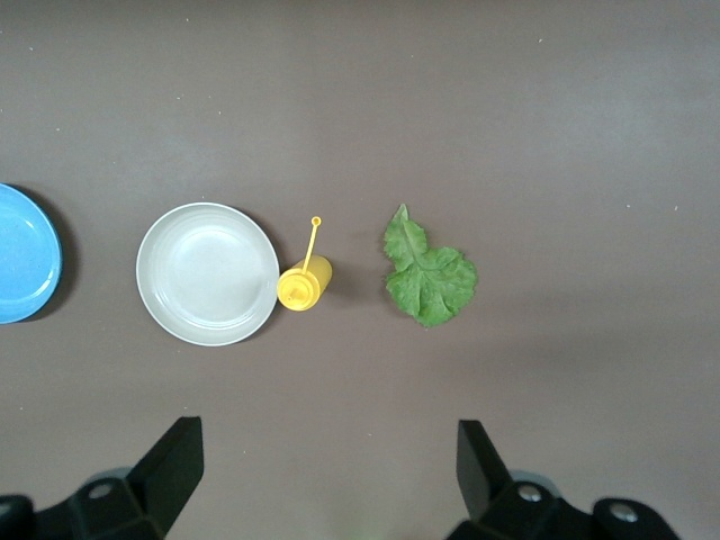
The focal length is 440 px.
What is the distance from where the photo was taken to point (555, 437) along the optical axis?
2.112 ft

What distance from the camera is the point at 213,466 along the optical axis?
66.3cm

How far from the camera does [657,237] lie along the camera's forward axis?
59.6 centimetres

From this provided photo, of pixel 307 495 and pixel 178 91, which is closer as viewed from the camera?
pixel 178 91

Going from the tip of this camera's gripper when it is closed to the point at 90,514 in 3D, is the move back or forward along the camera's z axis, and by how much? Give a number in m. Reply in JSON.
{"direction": "back", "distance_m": 0.066}

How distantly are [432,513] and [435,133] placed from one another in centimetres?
56.6

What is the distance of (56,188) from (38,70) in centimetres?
15.6

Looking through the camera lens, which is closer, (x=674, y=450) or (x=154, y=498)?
(x=154, y=498)

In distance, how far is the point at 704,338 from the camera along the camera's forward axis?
2.021ft

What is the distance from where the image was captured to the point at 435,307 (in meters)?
0.609

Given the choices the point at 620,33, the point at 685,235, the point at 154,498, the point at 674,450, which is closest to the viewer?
the point at 154,498

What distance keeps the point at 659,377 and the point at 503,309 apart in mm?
253

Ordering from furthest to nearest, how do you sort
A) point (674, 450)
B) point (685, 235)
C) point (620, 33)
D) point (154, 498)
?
point (674, 450) > point (685, 235) > point (620, 33) > point (154, 498)

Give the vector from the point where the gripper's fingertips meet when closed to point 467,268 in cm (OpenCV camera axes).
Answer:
(15.5, -6.5, 43.8)

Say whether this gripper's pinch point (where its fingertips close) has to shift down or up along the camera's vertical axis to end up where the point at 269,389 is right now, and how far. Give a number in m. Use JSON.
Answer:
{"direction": "down", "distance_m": 0.115}

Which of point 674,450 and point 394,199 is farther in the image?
point 674,450

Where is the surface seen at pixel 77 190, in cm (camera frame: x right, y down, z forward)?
(-40.0, -11.3, 60.3)

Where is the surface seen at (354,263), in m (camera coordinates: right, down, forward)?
(-0.011, -0.011, 0.611)

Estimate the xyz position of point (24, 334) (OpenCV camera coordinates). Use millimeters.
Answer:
(-501, 93, 637)

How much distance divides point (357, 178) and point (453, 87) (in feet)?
0.571

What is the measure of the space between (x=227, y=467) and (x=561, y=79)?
73.1cm

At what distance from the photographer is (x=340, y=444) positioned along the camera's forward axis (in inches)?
25.72

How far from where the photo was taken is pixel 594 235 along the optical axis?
0.597 metres

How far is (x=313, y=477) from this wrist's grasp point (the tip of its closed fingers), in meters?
0.564

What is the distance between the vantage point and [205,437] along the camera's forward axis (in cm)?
65.6

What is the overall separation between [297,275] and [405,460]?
1.209 ft

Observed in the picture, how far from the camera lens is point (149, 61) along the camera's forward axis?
0.574 meters
